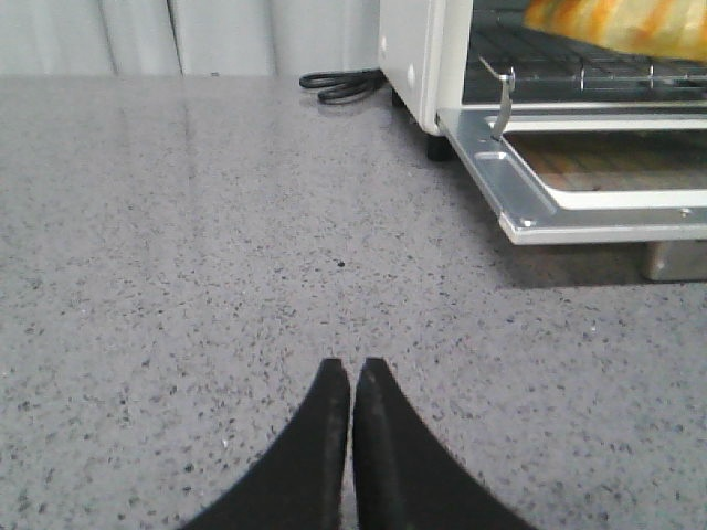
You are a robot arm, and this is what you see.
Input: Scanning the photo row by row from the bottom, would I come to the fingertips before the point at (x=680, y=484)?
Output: no
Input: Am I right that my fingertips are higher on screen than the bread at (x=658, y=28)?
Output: no
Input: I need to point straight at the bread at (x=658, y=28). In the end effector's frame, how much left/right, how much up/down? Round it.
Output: right by 18 cm, up by 8 cm
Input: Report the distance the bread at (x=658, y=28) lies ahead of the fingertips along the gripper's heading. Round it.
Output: ~25 cm
